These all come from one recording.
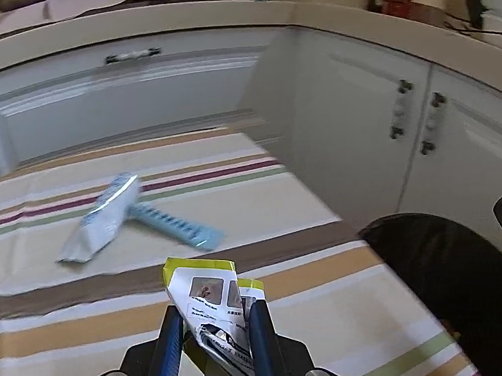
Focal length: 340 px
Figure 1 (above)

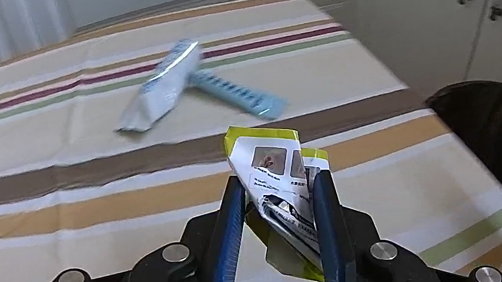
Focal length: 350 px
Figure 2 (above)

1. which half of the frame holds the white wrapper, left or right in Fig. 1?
left
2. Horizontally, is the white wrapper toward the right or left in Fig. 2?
left
